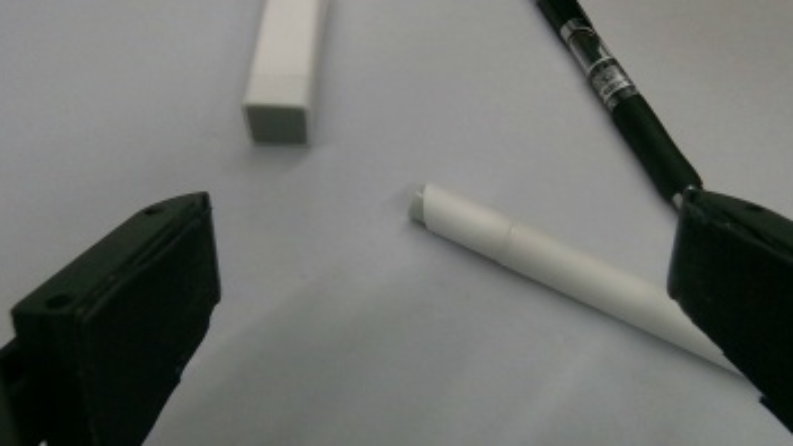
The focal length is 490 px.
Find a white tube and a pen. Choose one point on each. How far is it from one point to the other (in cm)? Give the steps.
White tube: at (456, 219), depth ≈ 13.7 cm
Pen: at (672, 174), depth ≈ 15.6 cm
Offset across the image ≈ 7.3 cm
Depth offset = 15.6 - 13.7 = 1.9 cm
Straight-line distance = √(offset across the image² + depth offset²) = √(7.3² + 1.9²) = 7.5 cm
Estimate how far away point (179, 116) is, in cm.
16.0
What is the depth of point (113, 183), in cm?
14.3
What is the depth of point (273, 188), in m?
0.148
